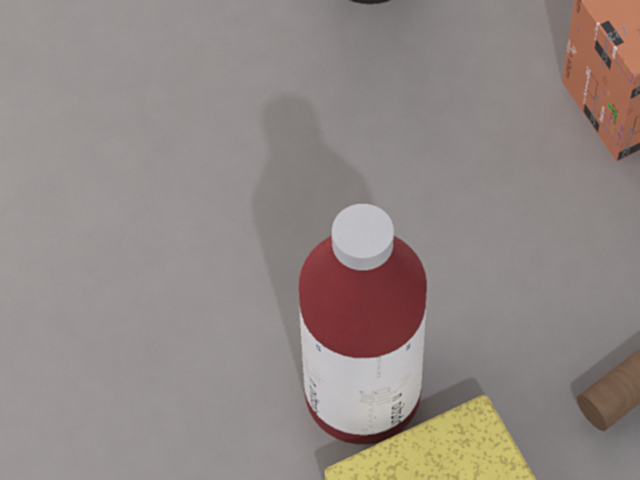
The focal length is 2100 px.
Q1. Find the depth of the bottle at pixel x=362, y=328.
A: 27.1 cm B: 13.7 cm C: 105.7 cm D: 53.5 cm
A1. C

Q2. Find the depth of the spot at x=633, y=364.
A: 117.3 cm B: 193.4 cm C: 71.1 cm D: 319.0 cm
A2. A

Q3. Find the depth of the spot at x=199, y=211.
A: 52.1 cm B: 80.8 cm C: 125.2 cm
A3. C

Q4. Find the depth of the spot at x=379, y=329.
A: 57.1 cm B: 105.8 cm
A4. B

Q5. Find the depth of the spot at x=371, y=317.
A: 335.4 cm B: 105.3 cm C: 187.9 cm D: 59.0 cm
A5. B

Q6. Find the depth of the spot at x=624, y=53.
A: 189.8 cm B: 46.2 cm C: 74.0 cm D: 118.5 cm
A6. D

